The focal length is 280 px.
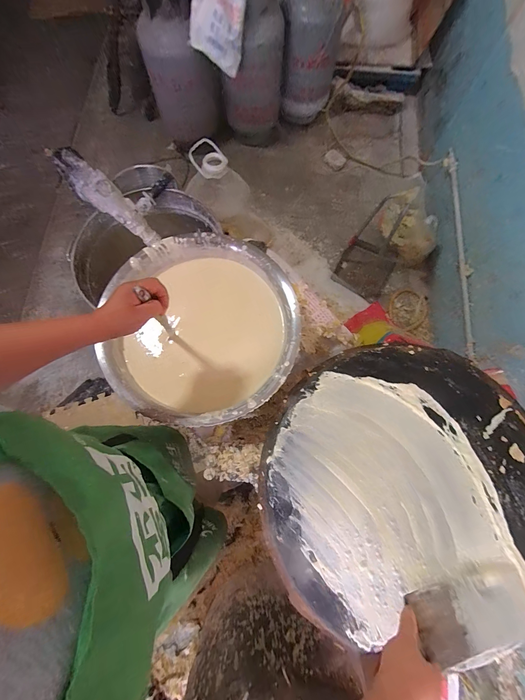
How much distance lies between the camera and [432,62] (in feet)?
6.249

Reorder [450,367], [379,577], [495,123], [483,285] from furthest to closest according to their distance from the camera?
[495,123], [483,285], [450,367], [379,577]

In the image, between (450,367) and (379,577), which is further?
(450,367)

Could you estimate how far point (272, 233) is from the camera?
1.701 metres

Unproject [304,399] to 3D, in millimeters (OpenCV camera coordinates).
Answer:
(94, 117, 637)

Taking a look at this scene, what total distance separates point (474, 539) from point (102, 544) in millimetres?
684

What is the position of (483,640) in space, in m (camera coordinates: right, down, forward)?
(0.393, 0.519, 0.480)

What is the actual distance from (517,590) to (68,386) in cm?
167.8

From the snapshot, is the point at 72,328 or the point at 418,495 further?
the point at 418,495

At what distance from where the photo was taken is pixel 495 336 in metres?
1.068

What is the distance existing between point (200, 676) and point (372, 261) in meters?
1.815

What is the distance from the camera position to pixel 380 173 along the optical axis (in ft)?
5.900

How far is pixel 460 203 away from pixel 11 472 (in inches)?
72.69

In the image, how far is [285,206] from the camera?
1.766 meters

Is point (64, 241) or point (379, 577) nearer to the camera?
point (379, 577)

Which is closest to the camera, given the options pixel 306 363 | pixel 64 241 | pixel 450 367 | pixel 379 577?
pixel 379 577

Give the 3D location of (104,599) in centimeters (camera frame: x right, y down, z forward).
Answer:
(-11.3, 18.0, 19.2)

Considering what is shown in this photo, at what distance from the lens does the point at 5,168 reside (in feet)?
5.701

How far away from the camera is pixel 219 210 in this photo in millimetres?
1445

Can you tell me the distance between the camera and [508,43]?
123.4 centimetres

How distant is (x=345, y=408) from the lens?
0.618m

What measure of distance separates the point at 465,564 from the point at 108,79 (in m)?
2.769

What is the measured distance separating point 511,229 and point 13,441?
1525 millimetres
